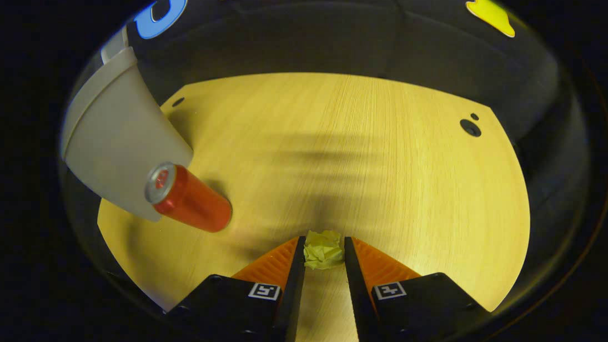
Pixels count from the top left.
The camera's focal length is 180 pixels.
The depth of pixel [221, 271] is 0.169 metres.
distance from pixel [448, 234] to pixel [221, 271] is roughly 0.295 metres
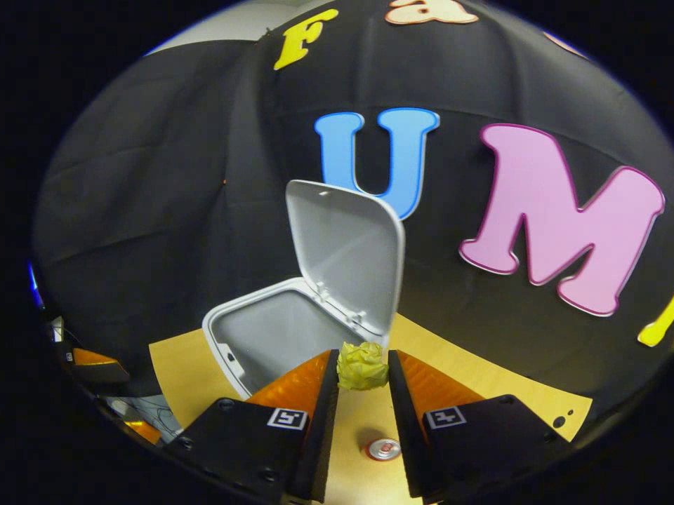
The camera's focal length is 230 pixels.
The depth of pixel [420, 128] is 0.340 metres.
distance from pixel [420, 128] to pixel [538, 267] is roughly 0.368 metres
